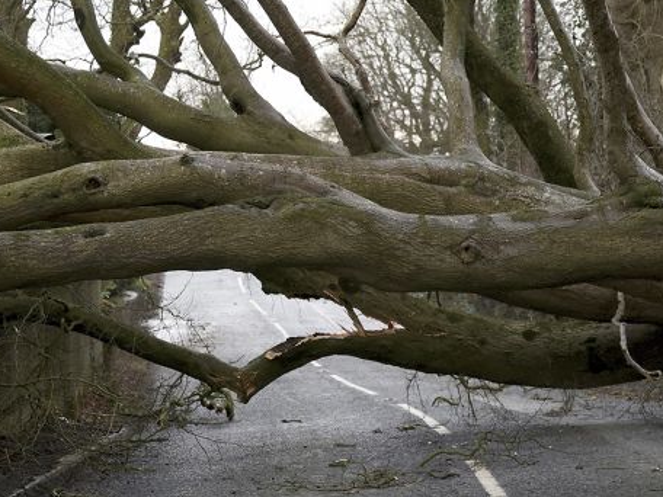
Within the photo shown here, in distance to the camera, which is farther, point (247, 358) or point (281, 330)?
point (281, 330)

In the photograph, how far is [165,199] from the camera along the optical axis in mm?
10710

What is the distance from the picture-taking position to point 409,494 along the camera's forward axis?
37.7 feet

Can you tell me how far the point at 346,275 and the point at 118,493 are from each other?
3327 millimetres

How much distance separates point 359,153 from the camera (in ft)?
41.4

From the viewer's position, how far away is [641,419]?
16.7 meters

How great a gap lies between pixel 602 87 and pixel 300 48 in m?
2.49

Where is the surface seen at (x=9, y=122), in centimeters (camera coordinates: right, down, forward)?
(-297, -117, 1367)

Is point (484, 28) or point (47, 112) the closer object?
point (47, 112)

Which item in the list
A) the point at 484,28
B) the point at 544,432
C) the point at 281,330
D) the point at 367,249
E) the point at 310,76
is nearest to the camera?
the point at 367,249

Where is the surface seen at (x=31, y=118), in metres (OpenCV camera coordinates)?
(-4.05, -1.77, 19.94)

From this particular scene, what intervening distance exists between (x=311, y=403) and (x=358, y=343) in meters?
7.46

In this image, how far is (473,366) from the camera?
14.2 meters

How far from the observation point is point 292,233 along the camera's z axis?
33.2 ft

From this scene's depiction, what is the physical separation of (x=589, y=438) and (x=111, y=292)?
11167mm

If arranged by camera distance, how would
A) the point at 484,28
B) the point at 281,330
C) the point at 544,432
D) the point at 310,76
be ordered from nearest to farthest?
the point at 310,76 < the point at 544,432 < the point at 484,28 < the point at 281,330

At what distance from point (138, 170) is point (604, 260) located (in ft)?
11.5

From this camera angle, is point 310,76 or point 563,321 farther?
point 563,321

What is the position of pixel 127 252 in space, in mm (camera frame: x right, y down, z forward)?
(-1392, 23, 10050)

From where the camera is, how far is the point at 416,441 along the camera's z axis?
15.3 metres

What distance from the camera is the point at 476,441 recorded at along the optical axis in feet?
49.1

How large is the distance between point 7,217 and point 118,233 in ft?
2.92

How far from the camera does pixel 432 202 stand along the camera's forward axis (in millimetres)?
11865
